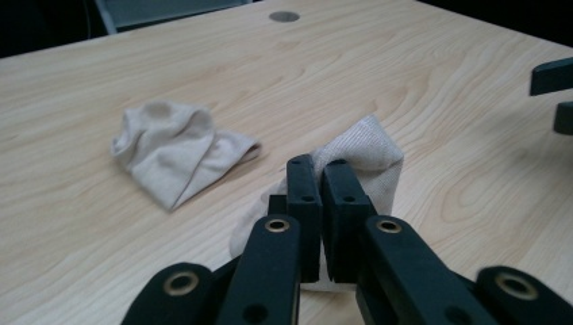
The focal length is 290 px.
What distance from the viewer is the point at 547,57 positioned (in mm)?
387

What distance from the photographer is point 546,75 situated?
22.4 cm

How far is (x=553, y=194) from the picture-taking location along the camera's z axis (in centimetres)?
22.4

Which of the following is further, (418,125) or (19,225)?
(418,125)

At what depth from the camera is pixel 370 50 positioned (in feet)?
1.289

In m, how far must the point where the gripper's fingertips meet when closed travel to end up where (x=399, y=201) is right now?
0.128

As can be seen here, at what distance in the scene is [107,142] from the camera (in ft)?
0.836

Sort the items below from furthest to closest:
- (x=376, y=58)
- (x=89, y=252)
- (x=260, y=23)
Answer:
1. (x=260, y=23)
2. (x=376, y=58)
3. (x=89, y=252)

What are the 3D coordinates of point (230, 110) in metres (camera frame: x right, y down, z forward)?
(-0.056, -0.052, 0.291)

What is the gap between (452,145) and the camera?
0.260 meters

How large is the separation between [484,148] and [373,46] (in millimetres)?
212

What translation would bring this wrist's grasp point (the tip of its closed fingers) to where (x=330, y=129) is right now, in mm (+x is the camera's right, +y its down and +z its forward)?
(31, -39, 160)

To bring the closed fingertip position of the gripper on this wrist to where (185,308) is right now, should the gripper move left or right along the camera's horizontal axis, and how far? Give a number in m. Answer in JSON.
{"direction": "left", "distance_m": 0.027}

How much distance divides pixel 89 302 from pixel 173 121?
5.14 inches

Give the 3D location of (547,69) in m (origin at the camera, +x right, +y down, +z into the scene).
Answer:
(0.199, -0.071, 0.221)

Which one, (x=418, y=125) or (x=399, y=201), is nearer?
(x=399, y=201)

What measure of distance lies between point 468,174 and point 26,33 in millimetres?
1655

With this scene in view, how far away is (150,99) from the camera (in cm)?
30.2

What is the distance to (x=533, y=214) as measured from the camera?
0.689ft

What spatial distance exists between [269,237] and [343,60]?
1.137 feet

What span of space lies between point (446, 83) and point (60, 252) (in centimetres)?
39.0

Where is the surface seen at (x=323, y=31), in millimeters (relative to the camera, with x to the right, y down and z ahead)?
(55, -194, 433)

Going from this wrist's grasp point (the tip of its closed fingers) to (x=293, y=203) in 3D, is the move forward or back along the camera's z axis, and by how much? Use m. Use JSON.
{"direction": "back", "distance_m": 0.038}

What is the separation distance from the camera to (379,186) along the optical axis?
0.106 m

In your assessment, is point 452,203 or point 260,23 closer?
point 452,203

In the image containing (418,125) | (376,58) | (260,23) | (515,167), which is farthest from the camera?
(260,23)

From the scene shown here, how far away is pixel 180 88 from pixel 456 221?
11.30 inches
